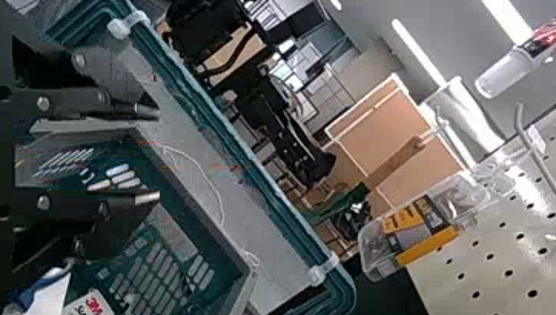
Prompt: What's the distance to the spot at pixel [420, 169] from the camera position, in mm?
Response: 3386

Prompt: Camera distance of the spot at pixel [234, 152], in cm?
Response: 16.7

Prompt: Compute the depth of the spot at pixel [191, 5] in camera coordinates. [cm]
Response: 40.0

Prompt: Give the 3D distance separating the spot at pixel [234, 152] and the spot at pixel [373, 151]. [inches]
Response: 129.0

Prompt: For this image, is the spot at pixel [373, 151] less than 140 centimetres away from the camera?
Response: No.

